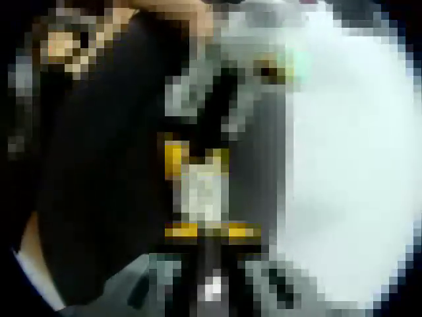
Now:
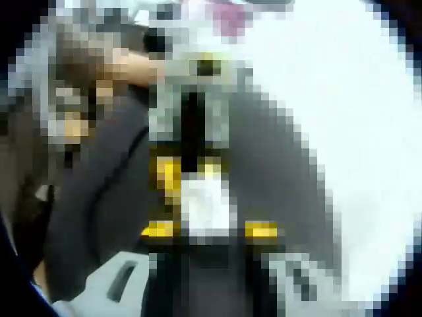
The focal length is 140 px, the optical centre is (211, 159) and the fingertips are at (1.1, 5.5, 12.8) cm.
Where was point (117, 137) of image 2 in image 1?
[119, 91]
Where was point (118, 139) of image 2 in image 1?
[119, 95]
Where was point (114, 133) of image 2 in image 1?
[113, 84]
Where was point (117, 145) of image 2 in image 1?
[116, 104]
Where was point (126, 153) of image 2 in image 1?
[127, 118]
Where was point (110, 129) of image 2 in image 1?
[108, 71]
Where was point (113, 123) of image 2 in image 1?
[111, 63]
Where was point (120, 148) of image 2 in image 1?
[121, 110]
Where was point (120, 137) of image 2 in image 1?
[121, 93]
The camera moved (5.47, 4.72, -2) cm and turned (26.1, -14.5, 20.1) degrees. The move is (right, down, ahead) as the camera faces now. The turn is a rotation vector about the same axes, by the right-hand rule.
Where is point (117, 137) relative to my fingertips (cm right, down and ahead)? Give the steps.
Same point in image 1: (119, 91)
Lens distortion: large, but it has little effect on this depth
With the camera's turn undone = (119, 91) rotated by (-26.1, 14.5, -20.1) degrees = (163, 186)
Disparity in y = 186 − 137 = 49 px
Pixels from centre = 186 − 159 = 27 px
Depth = (focal length × move down − pixels from centre × move ahead) ÷ disparity = (140 × 4.72 − 27 × (-2)) ÷ 49 = (660.8 − (-54)) ÷ 49 = 714.8 ÷ 49 = 14.6 cm
Right of the camera ≈ -11.8 cm
Down from the camera ≈ -2.7 cm
From the fingertips = (right, down, depth) − fingertips = (-11.8, -2.7, 14.6) − (1.1, 5.5, 12.8) = (-12.9, -8.2, 1.8) cm
If I closed now, would that point be between the fingertips? no
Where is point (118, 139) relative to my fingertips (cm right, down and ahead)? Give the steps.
Same point in image 1: (119, 95)
Lens distortion: large, but it has little effect on this depth
With the camera's turn undone = (119, 95) rotated by (-26.1, 14.5, -20.1) degrees = (163, 189)
Disparity in y = 189 − 139 = 50 px
Pixels from centre = 189 − 159 = 30 px
Depth = (focal length × move down − pixels from centre × move ahead) ÷ disparity = (140 × 4.72 − 30 × (-2)) ÷ 50 = (660.8 − (-60)) ÷ 50 = 720.8 ÷ 50 = 14.4 cm
Right of the camera ≈ -11.5 cm
Down from the camera ≈ -2.5 cm
From the fingertips = (right, down, depth) − fingertips = (-11.5, -2.5, 14.4) − (1.1, 5.5, 12.8) = (-12.6, -8.0, 1.6) cm
If I closed now, would that point be between the fingertips? no
